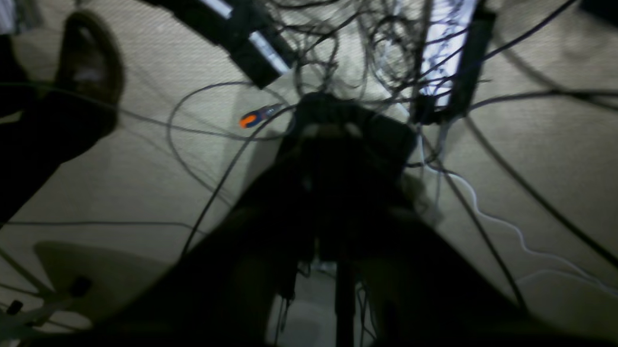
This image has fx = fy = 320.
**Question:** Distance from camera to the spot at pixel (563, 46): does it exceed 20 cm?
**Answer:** Yes.

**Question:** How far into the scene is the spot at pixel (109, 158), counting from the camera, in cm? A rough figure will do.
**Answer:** About 90 cm.

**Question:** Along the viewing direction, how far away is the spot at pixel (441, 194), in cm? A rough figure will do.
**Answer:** About 74 cm.

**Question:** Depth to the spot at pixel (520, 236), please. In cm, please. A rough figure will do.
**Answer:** About 77 cm.

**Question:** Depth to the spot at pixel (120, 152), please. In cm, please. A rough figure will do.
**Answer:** About 88 cm.

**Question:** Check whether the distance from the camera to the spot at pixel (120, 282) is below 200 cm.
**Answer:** Yes.

